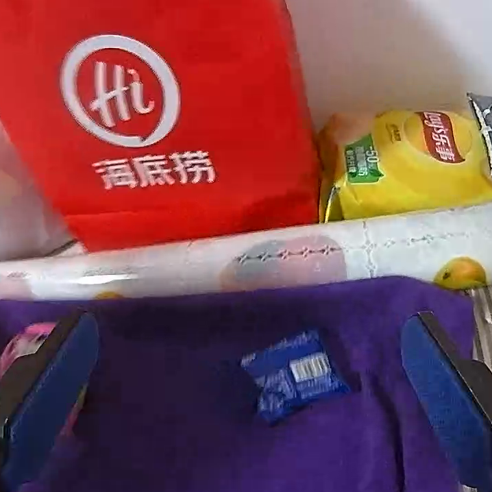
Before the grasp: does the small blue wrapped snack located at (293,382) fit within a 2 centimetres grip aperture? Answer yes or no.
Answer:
no
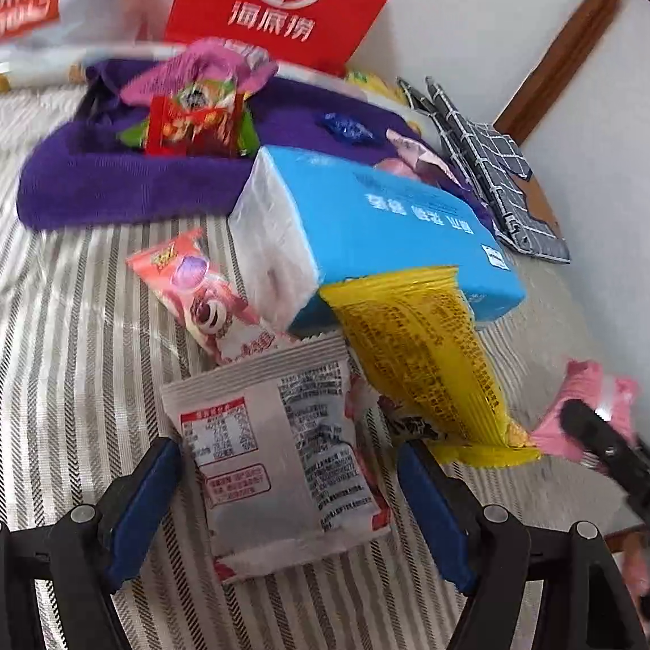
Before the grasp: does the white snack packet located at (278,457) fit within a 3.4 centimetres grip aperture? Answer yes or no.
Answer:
no
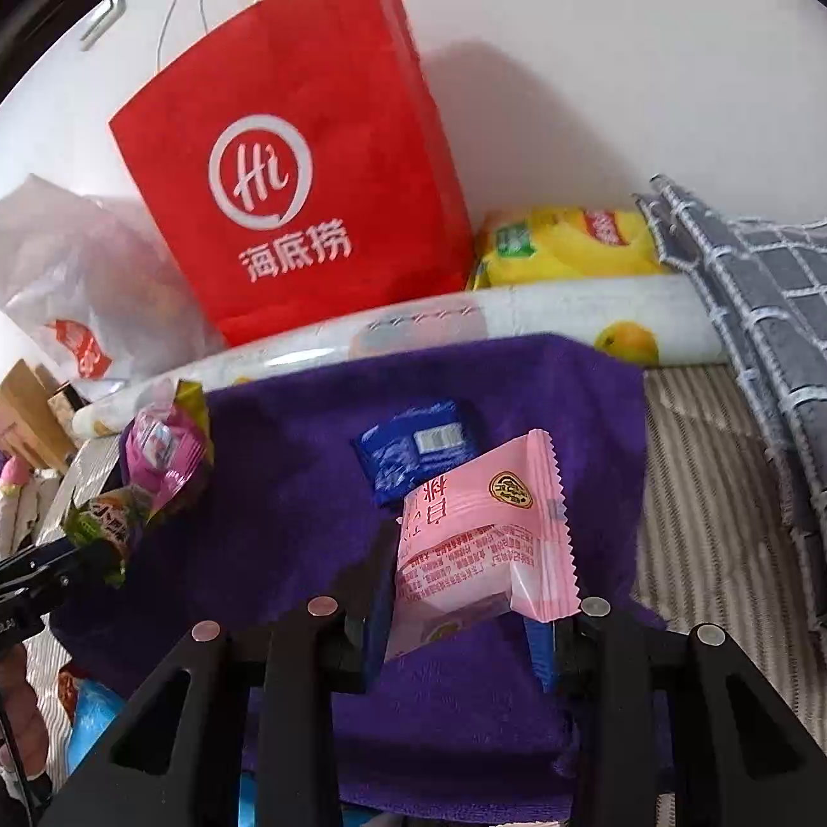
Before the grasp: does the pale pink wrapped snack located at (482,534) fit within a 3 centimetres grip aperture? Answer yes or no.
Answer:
no
